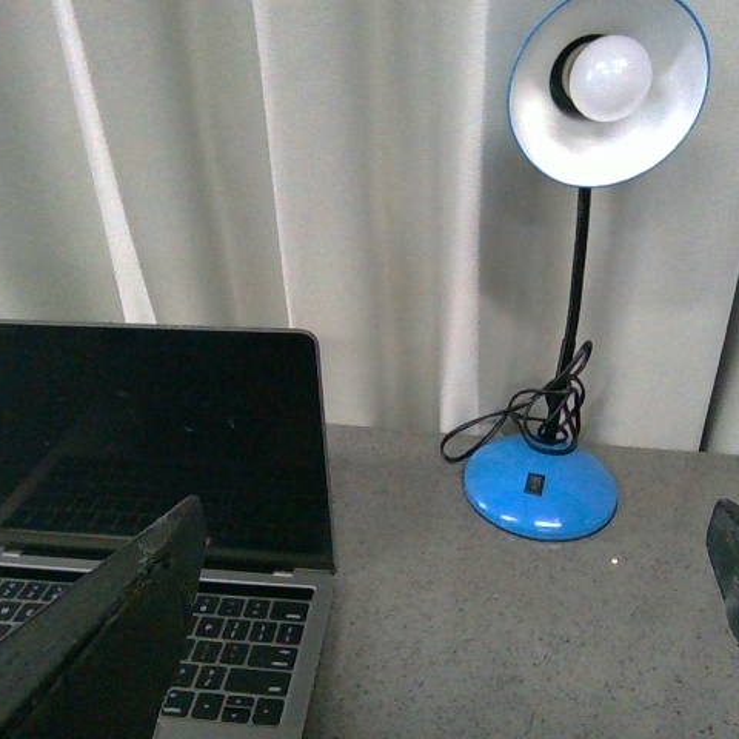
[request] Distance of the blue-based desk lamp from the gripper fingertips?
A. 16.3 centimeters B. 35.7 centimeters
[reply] B
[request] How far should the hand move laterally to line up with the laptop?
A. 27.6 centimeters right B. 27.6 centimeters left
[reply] B
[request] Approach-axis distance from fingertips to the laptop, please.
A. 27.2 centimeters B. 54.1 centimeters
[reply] A
